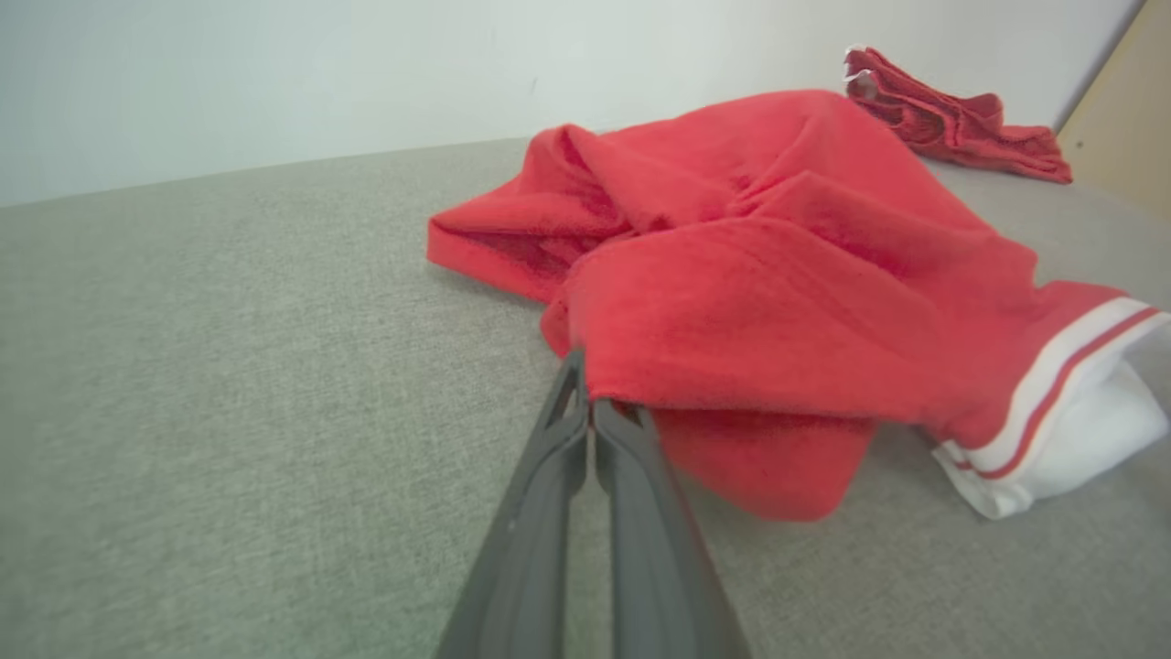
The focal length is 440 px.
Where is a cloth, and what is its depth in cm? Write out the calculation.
Pixel: (949, 126)
Endpoints: (942, 159), (966, 98)
Apparent span = sqrt((966 - 942)^2 + (159 - 98)^2) = 66 px
True span: about 4.9 cm
Depth = focal length * true span / apparent span = 440 * 4.9 / 66 = 32.7 cm
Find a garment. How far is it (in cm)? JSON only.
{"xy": [794, 303], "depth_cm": 10.6}
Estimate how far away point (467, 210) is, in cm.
17.0
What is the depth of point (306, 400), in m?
0.142
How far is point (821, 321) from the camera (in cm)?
10.9
